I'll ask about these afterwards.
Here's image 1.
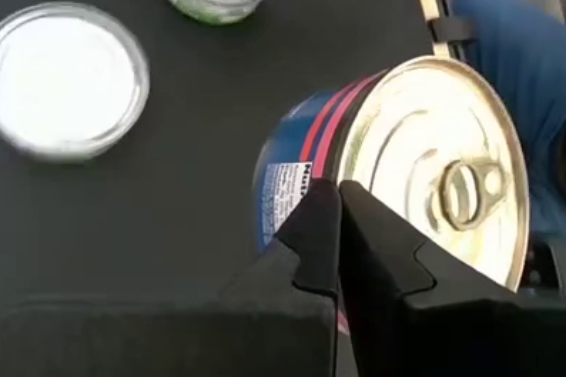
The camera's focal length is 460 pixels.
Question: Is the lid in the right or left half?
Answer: right

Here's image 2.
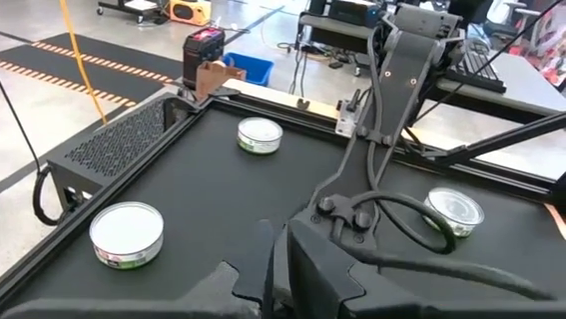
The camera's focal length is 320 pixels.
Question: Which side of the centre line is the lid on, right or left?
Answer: left

